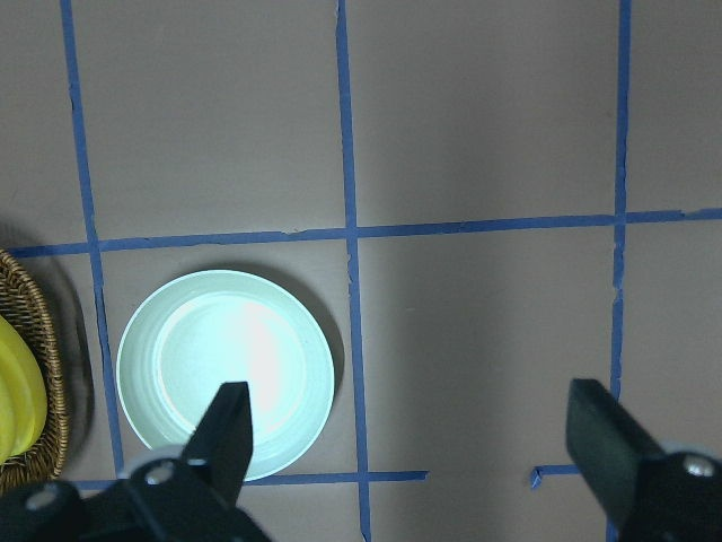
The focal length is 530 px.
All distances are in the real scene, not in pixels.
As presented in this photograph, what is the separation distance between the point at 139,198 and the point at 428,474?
0.369 m

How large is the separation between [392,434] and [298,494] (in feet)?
0.357

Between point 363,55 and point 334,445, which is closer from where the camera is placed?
point 363,55

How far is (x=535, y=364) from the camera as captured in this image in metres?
0.482

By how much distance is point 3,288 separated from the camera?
1.546ft

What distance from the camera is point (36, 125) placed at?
470 millimetres

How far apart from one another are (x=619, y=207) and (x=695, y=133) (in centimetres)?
8.9

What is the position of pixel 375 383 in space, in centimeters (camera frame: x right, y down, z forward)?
(0.5, 10.5, 48.9)

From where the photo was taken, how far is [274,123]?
1.522 ft

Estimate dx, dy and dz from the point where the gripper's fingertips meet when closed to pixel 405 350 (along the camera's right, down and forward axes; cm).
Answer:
(2.1, 3.6, 32.5)

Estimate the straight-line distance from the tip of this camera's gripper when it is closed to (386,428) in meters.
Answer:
0.352

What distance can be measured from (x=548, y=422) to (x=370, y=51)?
37.0 cm

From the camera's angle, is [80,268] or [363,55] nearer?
[363,55]

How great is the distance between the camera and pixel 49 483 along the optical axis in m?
0.096

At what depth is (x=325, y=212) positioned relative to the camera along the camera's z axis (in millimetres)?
472

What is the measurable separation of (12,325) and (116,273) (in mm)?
108

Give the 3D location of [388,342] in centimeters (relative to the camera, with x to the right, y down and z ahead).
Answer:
(1.7, 6.7, 48.4)

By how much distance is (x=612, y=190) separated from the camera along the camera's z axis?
463mm

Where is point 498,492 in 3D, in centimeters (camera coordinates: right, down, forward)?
(12.1, 21.1, 49.8)

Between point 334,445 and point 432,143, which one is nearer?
point 432,143

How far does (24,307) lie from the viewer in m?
0.476

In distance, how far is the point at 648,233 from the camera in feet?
1.531

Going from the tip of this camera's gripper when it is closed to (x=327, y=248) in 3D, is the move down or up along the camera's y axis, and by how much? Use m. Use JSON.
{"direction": "up", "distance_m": 0.057}

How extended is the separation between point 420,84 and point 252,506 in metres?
0.423

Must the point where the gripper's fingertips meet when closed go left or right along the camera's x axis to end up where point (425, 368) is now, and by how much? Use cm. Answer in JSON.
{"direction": "right", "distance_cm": 4.0}
